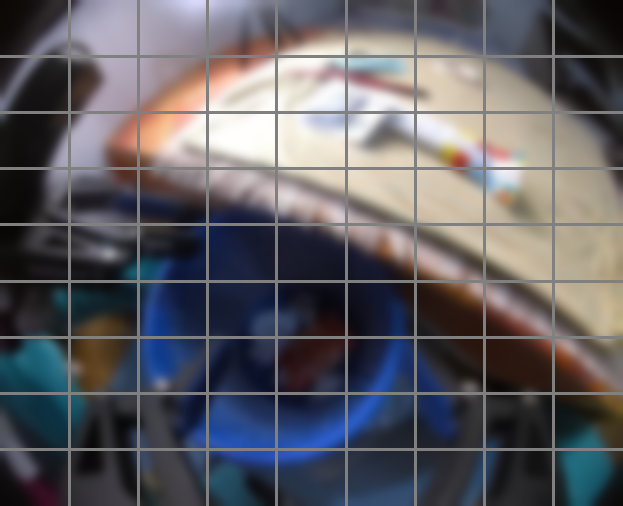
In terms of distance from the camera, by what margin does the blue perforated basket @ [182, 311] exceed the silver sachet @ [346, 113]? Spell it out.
eight centimetres
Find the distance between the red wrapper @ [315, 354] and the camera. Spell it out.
thirty-nine centimetres
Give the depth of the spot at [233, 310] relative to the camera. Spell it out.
thirty-six centimetres
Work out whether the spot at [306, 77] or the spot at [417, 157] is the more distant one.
the spot at [306, 77]
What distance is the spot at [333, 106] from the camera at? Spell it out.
eighteen centimetres
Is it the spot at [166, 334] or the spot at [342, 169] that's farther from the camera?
the spot at [166, 334]
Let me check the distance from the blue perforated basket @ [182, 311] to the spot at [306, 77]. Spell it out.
thirty-three centimetres
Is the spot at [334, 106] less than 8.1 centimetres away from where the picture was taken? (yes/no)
no
